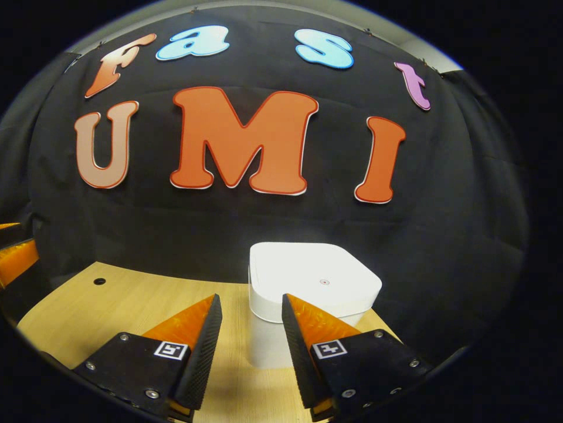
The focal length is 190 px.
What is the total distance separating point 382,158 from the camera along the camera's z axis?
0.479 metres

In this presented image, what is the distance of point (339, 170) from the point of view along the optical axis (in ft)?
1.563

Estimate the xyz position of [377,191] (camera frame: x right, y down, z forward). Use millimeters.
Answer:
(299, -71, 526)

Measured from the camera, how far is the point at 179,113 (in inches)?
13.10

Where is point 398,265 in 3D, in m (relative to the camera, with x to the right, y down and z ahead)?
(0.498, 0.239, 0.641)

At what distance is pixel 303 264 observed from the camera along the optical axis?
307mm

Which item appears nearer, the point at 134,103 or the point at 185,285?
the point at 134,103

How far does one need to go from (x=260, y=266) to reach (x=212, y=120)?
0.360 m

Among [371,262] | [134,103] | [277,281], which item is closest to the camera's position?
[277,281]

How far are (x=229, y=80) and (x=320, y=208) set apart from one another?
0.444 m

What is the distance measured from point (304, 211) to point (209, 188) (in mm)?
258

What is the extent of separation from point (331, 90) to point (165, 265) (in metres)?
0.792

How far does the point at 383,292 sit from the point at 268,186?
70.7cm

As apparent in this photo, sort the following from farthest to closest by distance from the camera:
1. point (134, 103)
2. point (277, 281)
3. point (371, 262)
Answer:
point (371, 262) > point (134, 103) > point (277, 281)

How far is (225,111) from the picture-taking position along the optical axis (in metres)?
0.356

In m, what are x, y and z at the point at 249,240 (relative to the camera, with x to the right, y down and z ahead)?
(-0.090, 0.095, 0.528)

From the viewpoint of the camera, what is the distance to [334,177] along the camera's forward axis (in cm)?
48.2

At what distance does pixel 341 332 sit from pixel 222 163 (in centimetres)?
42.2

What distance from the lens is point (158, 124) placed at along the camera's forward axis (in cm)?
33.2

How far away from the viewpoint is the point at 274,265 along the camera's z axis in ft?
0.959

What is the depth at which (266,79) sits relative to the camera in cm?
34.4

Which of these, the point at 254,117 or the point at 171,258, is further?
the point at 171,258
